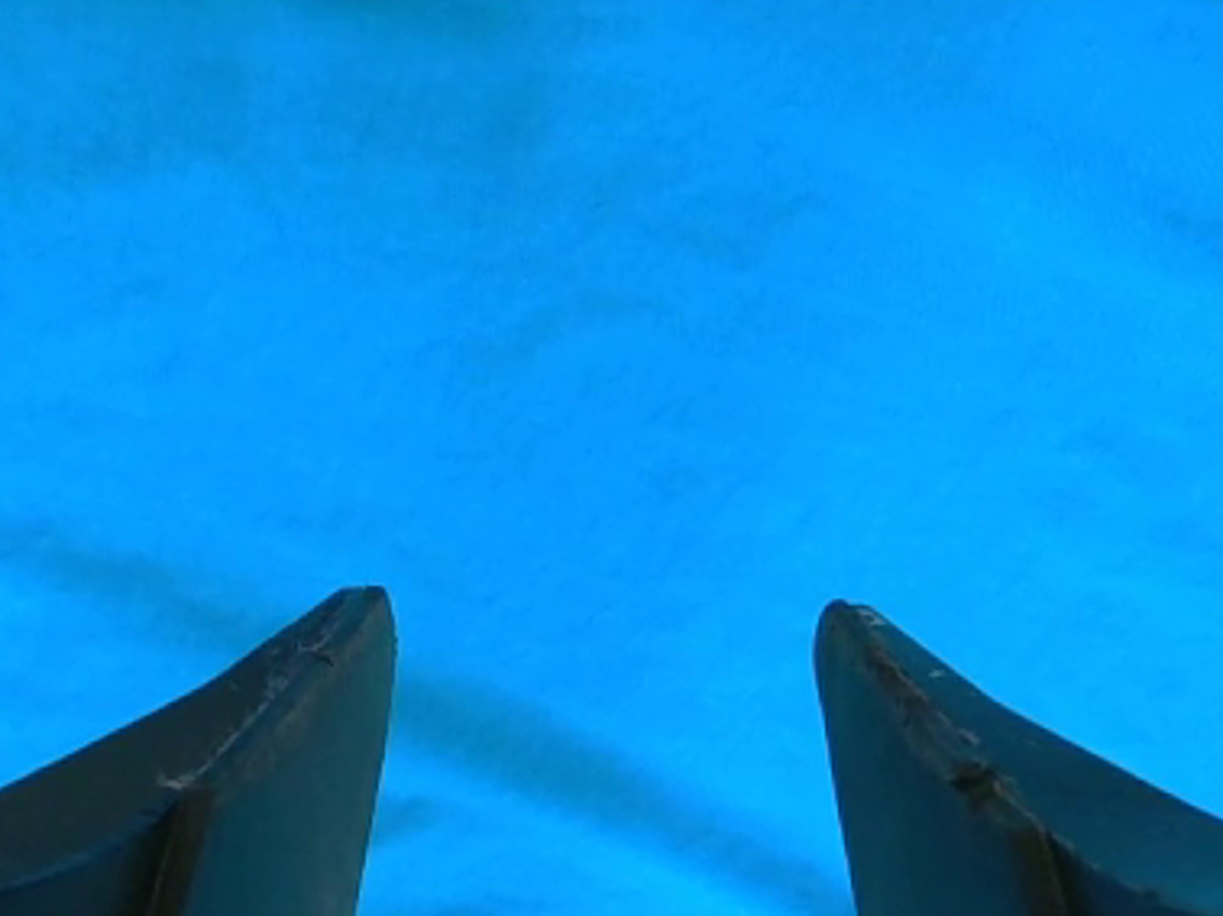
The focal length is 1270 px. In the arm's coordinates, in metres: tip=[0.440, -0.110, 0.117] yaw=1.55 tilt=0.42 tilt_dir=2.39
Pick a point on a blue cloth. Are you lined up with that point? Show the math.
Blue cloth: pixel (435, 166)
Spot straight below the gripper: (458, 279)
Offset right in the image ≈ -0.003 m
Offset up in the image ≈ 0.022 m
Image right, in the arm's axes = (cos(yaw), sin(yaw)) = (cos(1.55), sin(1.55)) = (0.021, 1.000)
Image up, in the arm's axes = (-sin(yaw), cos(yaw)) = (-1.000, 0.021)
Move = offset right · image right + offset up · image up = -0.003 · (0.021, 1.000) + 0.022 · (-1.000, 0.021) = (-0.022, -0.003) m
Goal = tip + move = (0.440, -0.110) + (-0.022, -0.003) = (0.418, -0.113) m
Length of the move = √((-0.022)² + (-0.003)²) = 0.022 m
Lined up (within 0.02 m)? 0.022 ≥ 0.02, so no
